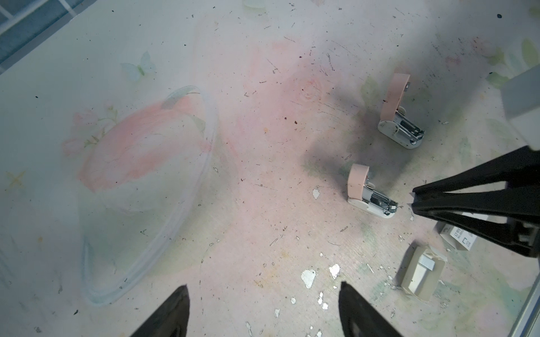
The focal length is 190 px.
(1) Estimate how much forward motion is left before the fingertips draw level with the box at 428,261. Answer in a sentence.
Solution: Only counting the approach direction, the box at 428,261 is forward of the fingertip plane by 10.9 cm.
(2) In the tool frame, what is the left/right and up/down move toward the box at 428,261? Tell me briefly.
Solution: Shift 21.2 cm right and 10.3 cm down.
